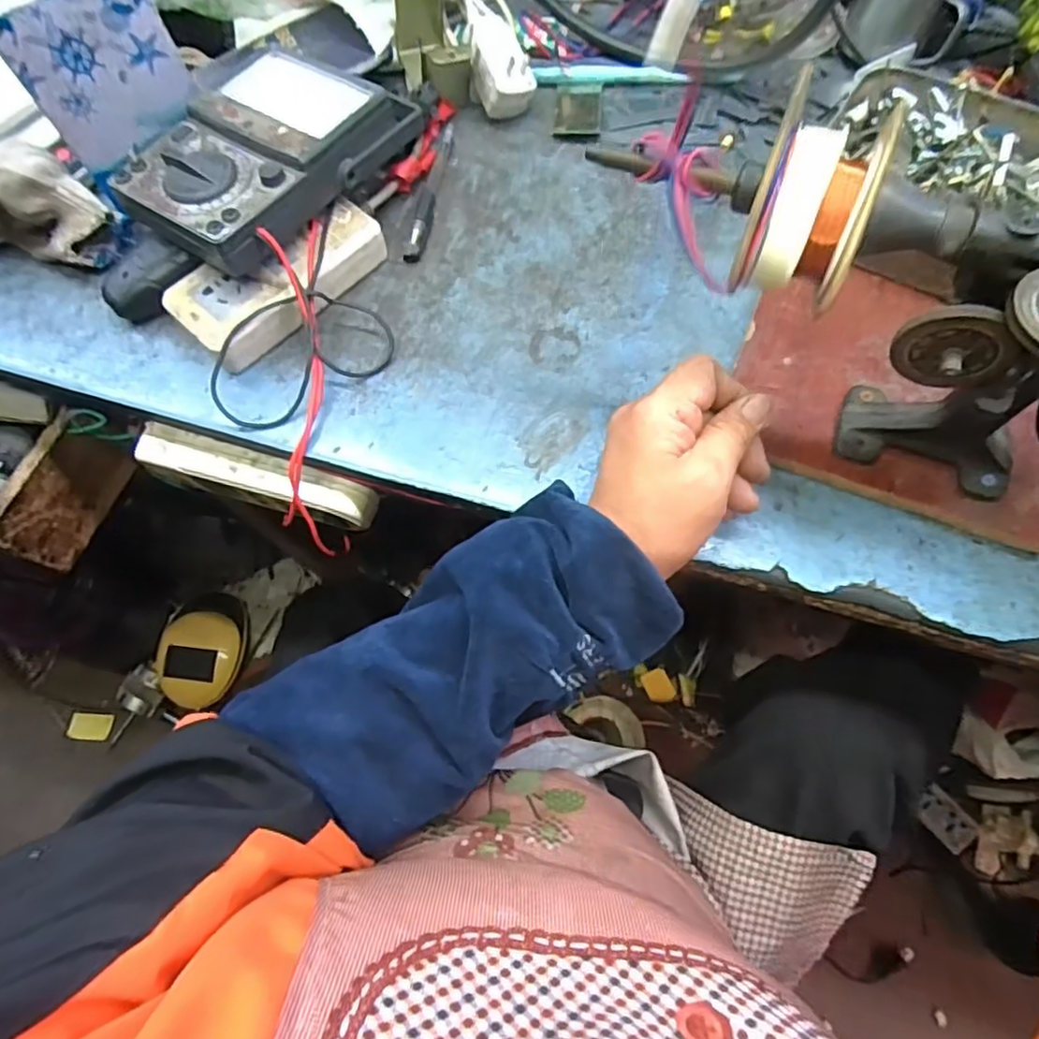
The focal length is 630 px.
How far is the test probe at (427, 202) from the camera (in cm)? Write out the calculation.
Edges: (450, 122), (406, 262)
Actual size ≈ 11.6 cm
Apparent size = √((450 - 406)² + (262 - 122)²) = 147 px
Distance from the camera = focal length · actual size / apparent size = 630 · 11.6 / 147 = 49.7 cm
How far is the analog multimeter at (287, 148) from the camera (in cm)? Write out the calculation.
Edges: (350, 74), (193, 257)
Actual size ≈ 16.8 cm
Apparent size = √((350 - 193)² + (257 - 74)²) = 241 px
Distance from the camera = focal length · actual size / apparent size = 630 · 16.8 / 241 = 43.9 cm
